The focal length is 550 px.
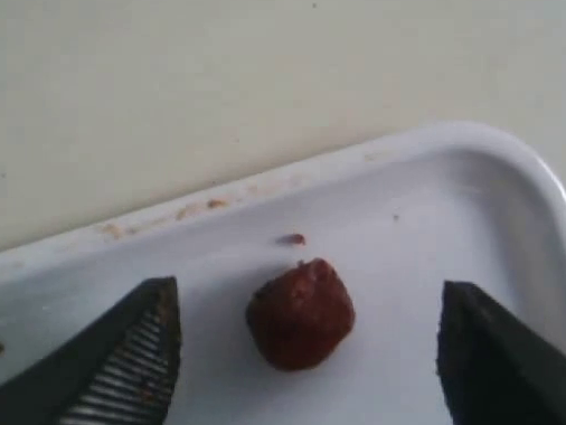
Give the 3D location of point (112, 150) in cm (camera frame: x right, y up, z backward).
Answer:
(-4.4, 1.6, -14.4)

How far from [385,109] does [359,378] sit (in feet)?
0.233

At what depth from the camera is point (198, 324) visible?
145 mm

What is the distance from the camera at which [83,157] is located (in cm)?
14.4

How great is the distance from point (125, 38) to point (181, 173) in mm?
38

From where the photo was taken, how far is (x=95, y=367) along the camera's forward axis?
0.083 metres

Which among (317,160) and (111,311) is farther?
(317,160)

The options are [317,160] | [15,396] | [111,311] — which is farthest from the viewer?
[317,160]

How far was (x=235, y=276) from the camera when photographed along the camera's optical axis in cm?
14.4

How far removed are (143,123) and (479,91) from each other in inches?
3.52

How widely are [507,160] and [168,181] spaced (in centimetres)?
8.7

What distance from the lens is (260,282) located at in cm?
14.4

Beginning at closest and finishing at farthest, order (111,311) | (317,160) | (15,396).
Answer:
(15,396) → (111,311) → (317,160)

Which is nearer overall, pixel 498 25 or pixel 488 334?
pixel 488 334

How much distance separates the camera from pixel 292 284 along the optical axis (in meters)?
0.129

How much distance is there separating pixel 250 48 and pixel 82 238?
6.4 centimetres

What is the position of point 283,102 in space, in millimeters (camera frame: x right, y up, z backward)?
(0, 29, -144)

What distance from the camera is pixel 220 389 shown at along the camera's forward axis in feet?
0.478

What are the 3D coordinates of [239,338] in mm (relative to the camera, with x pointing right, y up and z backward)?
(-11, -32, -145)

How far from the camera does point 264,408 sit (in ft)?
0.479

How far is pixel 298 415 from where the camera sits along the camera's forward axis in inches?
5.76

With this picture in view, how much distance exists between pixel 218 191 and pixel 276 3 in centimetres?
5.2

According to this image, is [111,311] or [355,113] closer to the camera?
[111,311]
